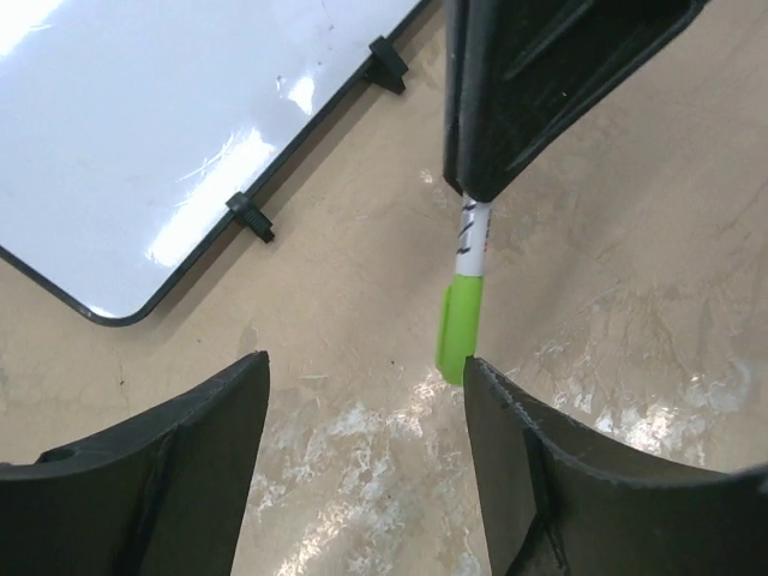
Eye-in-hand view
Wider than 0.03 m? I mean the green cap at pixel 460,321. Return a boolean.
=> False
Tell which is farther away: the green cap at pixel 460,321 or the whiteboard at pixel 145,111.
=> The whiteboard, I'd say.
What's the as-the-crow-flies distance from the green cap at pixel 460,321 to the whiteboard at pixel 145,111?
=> It's about 0.255 m.
